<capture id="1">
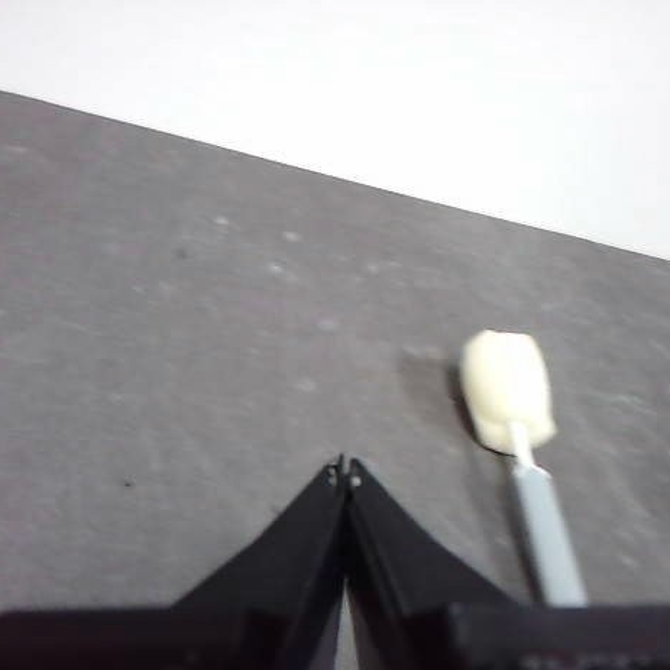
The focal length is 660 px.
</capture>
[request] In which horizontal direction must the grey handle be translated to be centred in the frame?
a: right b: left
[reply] b
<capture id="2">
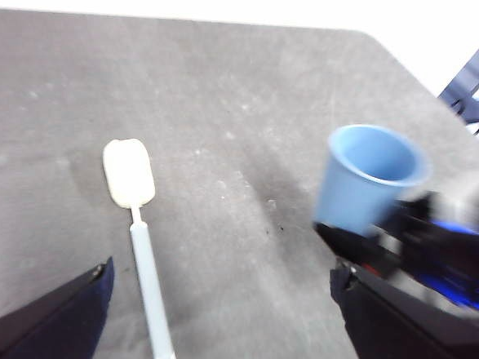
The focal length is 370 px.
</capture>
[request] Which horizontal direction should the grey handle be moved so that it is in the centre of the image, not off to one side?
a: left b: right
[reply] b
